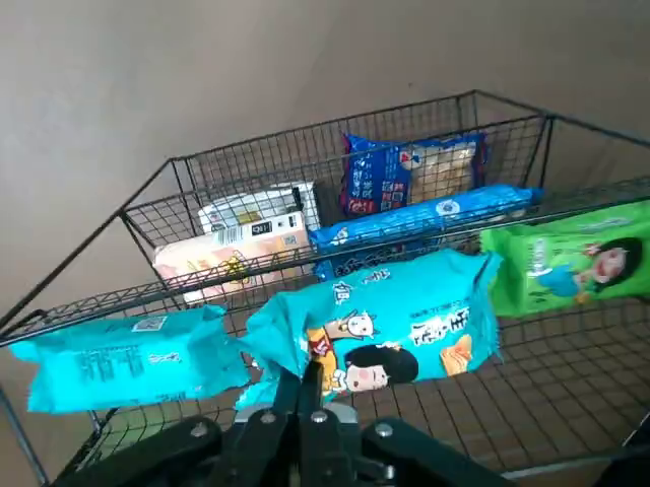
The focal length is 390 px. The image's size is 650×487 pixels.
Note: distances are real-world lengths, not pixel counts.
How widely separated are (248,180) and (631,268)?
46.6 centimetres

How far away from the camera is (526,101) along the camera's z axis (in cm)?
55.0

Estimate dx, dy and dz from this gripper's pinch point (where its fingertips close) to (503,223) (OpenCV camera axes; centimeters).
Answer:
(9.5, -6.5, 3.7)

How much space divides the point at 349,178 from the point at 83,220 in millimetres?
401

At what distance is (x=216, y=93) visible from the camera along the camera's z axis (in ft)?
1.783

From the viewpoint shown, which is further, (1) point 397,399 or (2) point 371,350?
(1) point 397,399

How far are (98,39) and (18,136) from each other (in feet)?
0.594

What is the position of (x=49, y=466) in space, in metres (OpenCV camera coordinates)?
(-0.483, 0.386, 0.681)

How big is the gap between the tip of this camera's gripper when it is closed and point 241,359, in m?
0.104

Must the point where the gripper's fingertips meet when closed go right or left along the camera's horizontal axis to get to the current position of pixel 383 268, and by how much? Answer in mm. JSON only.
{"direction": "right", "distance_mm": 33}

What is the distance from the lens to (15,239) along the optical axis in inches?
23.20

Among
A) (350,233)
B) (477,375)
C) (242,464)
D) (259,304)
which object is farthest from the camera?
(477,375)

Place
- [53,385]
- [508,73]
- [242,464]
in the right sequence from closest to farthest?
[242,464]
[53,385]
[508,73]

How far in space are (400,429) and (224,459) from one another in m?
0.044

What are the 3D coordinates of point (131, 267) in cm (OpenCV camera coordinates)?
(-29.9, 3.4, 60.0)

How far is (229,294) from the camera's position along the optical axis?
46.4 centimetres

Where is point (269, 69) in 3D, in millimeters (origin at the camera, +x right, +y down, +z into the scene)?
(-78, -241, 537)

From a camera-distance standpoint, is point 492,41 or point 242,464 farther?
point 492,41

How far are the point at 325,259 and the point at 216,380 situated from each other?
97mm

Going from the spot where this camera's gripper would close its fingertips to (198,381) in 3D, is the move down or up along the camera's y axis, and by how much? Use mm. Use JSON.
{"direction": "down", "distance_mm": 23}

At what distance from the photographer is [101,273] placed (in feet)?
1.976

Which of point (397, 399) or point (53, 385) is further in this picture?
point (397, 399)

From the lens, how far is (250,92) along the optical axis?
544mm

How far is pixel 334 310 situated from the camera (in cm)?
15.0

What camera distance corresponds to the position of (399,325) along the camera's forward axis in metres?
0.147

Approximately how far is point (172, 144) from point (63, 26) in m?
0.202

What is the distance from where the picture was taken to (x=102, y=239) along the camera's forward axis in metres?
0.590
